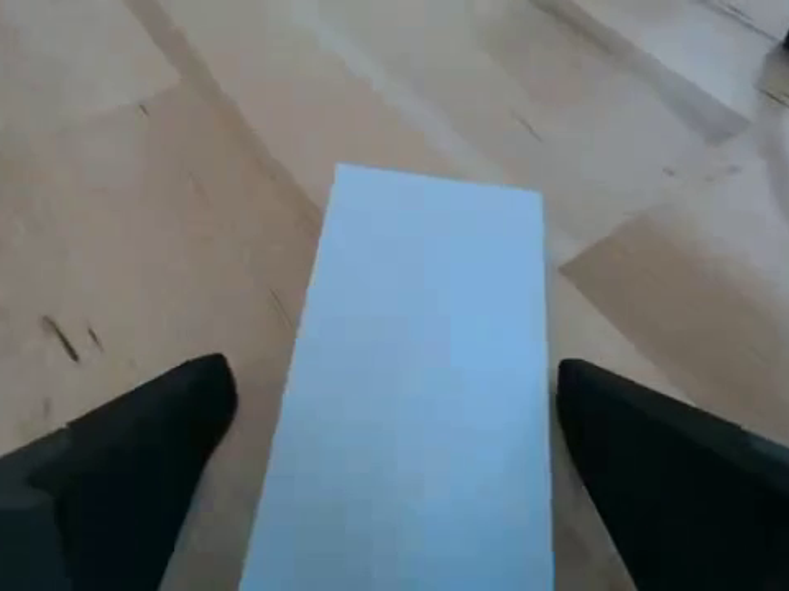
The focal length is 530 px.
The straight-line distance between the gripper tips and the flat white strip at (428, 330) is 1.4 cm.
